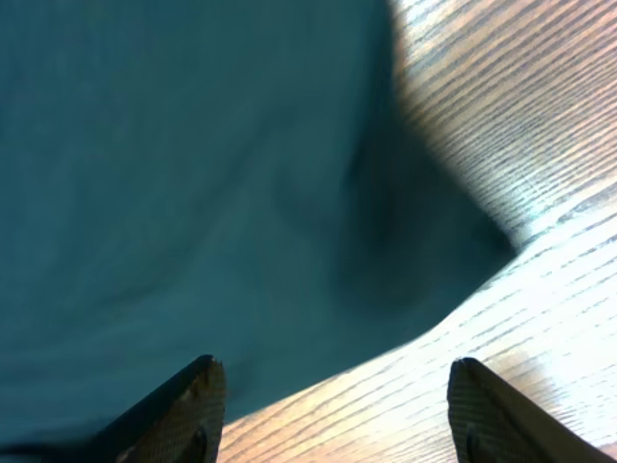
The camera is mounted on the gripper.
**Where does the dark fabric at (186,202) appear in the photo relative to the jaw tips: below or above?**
Above

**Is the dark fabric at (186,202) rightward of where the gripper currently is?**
No

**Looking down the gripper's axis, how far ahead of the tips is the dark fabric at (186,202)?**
13.9 cm

